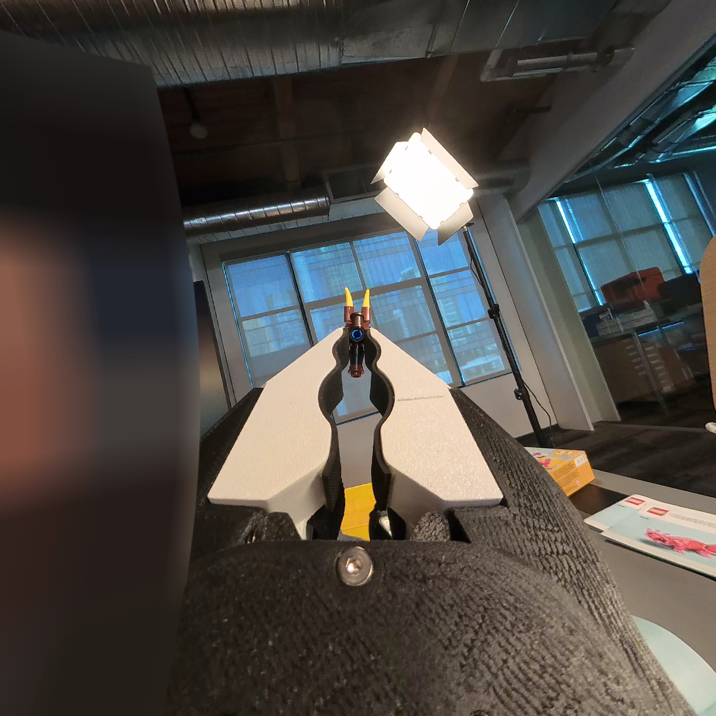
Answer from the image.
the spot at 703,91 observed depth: 2.7m.
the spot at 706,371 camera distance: 3.2m.
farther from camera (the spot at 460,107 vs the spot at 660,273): The spot at 660,273.
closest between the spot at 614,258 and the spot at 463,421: The spot at 463,421.
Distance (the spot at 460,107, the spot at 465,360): 2.4m.
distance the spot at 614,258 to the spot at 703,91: 1.7m.
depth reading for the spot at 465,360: 3.5m.
